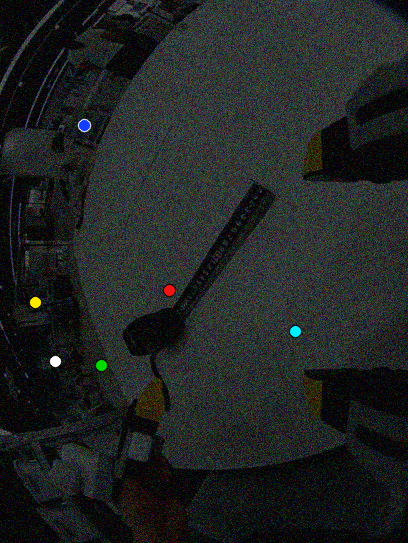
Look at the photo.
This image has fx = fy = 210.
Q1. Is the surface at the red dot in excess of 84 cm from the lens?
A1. No.

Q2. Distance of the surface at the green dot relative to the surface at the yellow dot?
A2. 316.2 cm.

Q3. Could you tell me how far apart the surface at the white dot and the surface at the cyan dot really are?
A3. 595.1 cm.

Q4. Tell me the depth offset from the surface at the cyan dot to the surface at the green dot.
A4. 298.5 cm.

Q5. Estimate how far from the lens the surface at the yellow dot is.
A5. 430.9 cm.

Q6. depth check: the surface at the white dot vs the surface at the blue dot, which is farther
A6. The surface at the white dot.

